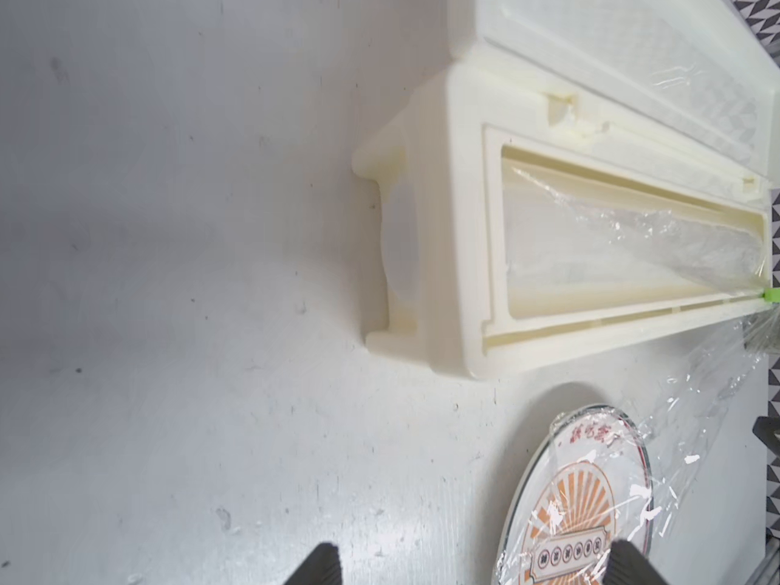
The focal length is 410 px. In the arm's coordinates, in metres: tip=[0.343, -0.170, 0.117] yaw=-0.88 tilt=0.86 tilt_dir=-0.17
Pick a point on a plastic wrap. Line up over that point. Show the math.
Plastic wrap: pixel (615, 466)
Going straight down, the gripper lands at: (276, 444)
Gap right in the image ≈ 0.267 m
Gap up in the image ≈ -0.060 m
Image right, in the arm's axes = (cos(yaw), sin(yaw)) = (cos(-0.88), sin(-0.88)) = (0.637, -0.771)
Image up, in the arm's axes = (-sin(yaw), cos(yaw)) = (0.771, 0.637)
Move = gap right · image right + gap up · image up = 0.267 · (0.637, -0.771) + (-0.060) · (0.771, 0.637) = (0.124, -0.244) m
New position = tip + move = (0.343, -0.170) + (0.124, -0.244) = (0.467, -0.414) m
Length of the move = √(0.124² + (-0.244)²) = 0.274 m
Lined up to begin with (within 0.02 m)? 0.274 ≥ 0.02, so no
